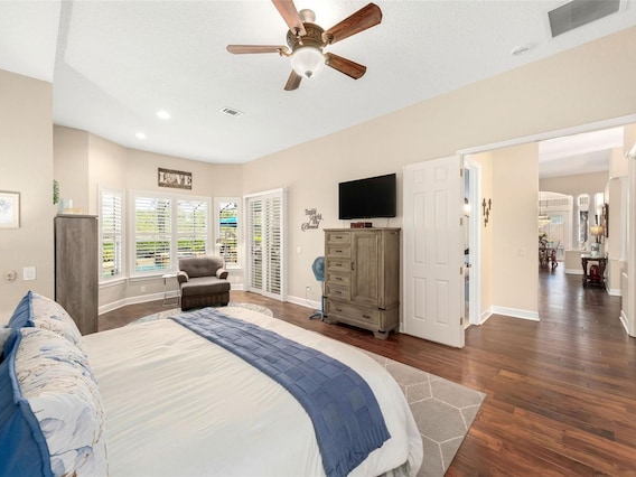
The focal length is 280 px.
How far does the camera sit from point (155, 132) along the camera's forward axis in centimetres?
490

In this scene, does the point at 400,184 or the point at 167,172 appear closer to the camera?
the point at 400,184

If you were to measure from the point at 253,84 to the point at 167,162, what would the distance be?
12.9ft

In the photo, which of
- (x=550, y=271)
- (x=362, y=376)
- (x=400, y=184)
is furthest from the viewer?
(x=550, y=271)

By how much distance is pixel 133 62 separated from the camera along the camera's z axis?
2893mm

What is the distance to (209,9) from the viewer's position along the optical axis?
2.21 metres

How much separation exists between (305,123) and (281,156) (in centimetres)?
158

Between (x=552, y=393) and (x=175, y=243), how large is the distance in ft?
21.9

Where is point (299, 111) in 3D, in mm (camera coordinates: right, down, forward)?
(-245, -1792, 4018)

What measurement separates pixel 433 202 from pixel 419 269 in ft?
2.92

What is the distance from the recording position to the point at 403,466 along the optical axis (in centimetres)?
156

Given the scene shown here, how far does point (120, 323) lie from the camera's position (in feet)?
15.1

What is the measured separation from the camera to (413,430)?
64.4 inches

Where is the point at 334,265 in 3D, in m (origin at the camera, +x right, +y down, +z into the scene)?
(0.26, 0.42, 4.30)

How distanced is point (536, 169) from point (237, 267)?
638 centimetres

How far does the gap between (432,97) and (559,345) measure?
342cm

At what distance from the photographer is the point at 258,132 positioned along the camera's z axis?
16.0ft

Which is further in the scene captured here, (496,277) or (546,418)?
(496,277)

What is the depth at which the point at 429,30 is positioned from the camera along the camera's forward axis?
93.0 inches

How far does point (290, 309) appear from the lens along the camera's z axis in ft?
17.2

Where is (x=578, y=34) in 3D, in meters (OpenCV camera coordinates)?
(2.28, -1.79, 2.36)

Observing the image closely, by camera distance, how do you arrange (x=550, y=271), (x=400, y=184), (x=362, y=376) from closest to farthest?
1. (x=362, y=376)
2. (x=400, y=184)
3. (x=550, y=271)
